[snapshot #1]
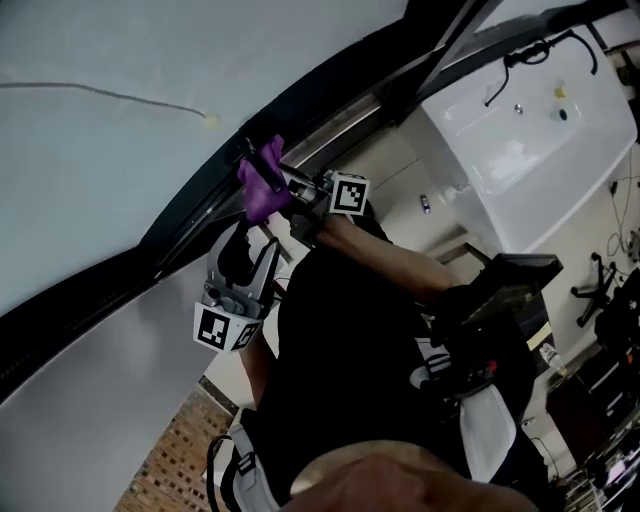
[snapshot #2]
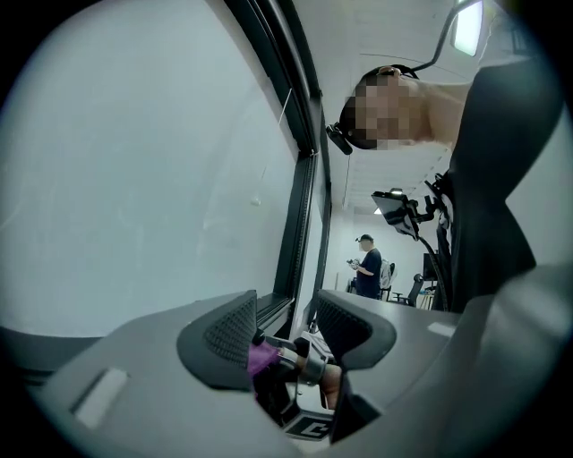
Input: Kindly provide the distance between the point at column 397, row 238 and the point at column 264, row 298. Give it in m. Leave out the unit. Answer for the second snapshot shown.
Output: 4.12
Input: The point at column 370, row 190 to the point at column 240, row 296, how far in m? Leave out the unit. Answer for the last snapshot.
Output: 3.45
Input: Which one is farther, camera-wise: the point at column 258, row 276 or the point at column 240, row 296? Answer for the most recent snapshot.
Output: point at column 258, row 276
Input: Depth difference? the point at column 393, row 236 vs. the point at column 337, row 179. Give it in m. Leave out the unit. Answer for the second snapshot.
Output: 0.59
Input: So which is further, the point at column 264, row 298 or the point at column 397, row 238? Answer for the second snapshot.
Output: point at column 397, row 238
